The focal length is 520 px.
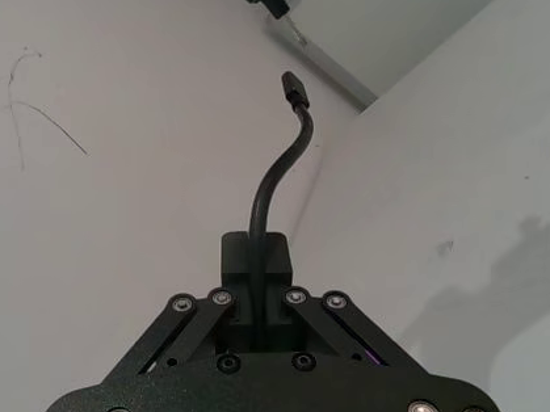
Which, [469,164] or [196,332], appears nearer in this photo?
[196,332]

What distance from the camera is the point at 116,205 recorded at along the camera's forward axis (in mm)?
592

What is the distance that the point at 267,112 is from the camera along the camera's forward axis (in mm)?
854

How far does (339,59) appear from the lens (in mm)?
934

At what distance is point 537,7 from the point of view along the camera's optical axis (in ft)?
1.947

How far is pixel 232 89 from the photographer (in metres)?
0.814

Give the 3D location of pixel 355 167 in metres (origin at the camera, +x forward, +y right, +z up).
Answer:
(0.750, 0.113, 0.055)

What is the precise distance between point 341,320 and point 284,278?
2.3cm

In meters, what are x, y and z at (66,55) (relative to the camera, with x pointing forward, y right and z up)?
(0.616, -0.254, 0.183)

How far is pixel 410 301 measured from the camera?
42.2 centimetres

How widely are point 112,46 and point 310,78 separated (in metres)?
0.413

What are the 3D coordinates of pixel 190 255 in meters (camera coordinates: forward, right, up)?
(0.650, -0.107, -0.062)

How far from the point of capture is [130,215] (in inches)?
23.72

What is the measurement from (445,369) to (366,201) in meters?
0.310

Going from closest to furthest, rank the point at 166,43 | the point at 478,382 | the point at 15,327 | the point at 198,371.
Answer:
the point at 198,371 < the point at 478,382 < the point at 15,327 < the point at 166,43

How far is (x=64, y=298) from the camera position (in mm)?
517

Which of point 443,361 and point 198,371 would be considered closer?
point 198,371

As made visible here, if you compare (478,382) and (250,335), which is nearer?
(250,335)

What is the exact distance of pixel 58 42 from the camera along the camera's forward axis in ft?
2.012

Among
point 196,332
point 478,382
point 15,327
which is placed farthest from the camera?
point 15,327

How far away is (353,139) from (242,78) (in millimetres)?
205

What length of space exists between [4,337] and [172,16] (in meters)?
0.528

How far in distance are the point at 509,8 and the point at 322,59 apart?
0.357 metres
